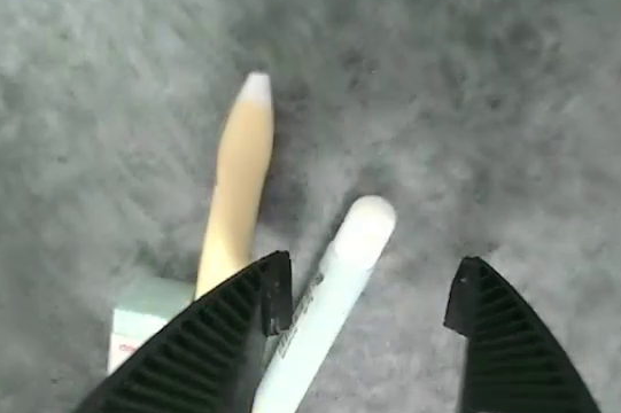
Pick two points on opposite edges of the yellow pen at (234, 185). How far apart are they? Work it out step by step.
True span ~ 1.1 cm
Edge pixels: (215, 183), (262, 190)
Apparent span = sqrt((262 - 215)**2 + (190 - 183)**2) = 48 px
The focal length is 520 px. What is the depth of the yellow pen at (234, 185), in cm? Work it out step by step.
Depth = focal length * true span / apparent span = 520 * 1.1 / 48 = 11.9 cm
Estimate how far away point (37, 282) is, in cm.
13.6
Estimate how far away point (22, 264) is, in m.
0.135
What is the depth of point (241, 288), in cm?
11.3
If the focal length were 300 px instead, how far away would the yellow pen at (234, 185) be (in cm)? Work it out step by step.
Depth = focal length * true span / apparent span = 300 * 1.1 / 48 = 6.9 cm
